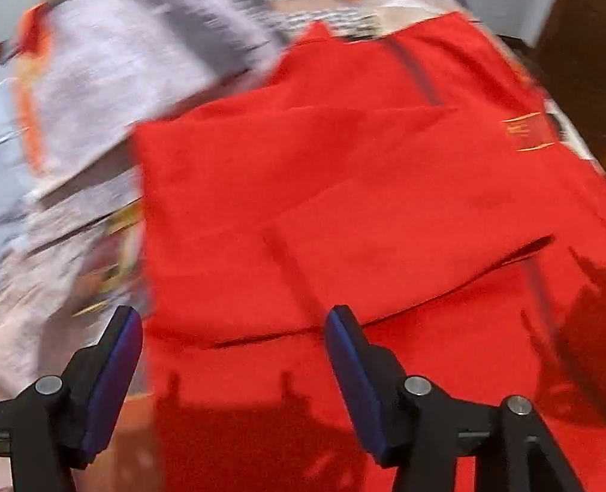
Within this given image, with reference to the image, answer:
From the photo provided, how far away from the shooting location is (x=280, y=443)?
19.9cm

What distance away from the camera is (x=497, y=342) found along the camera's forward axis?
223 millimetres

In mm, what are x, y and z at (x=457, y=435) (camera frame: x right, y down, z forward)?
(34, 40, 65)

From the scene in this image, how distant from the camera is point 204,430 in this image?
0.20 m

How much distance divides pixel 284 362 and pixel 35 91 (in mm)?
309

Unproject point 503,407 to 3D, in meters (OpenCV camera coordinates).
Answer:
(0.052, 0.040, 0.075)

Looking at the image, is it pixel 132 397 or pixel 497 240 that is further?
pixel 497 240

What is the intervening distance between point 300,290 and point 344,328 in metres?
0.14

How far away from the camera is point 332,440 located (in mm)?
199

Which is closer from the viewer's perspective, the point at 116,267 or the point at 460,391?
the point at 460,391

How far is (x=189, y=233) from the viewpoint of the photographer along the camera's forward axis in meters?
0.26

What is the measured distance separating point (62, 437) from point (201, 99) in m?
0.31

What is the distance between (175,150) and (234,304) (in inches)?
5.31

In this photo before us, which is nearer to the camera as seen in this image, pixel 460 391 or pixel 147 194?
pixel 460 391

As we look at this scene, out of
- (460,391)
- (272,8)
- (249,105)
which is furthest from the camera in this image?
(272,8)

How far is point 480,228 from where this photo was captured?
258 mm

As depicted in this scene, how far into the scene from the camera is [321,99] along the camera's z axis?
29.8cm

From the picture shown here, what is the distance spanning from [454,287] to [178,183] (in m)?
0.22

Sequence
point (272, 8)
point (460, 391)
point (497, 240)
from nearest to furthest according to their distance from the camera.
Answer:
point (460, 391) → point (497, 240) → point (272, 8)

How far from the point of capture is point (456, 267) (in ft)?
0.80

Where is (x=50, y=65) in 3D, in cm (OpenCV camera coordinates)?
(-22.2, -16.6, 24.3)

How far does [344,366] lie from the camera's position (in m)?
0.10

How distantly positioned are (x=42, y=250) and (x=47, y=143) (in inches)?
3.77
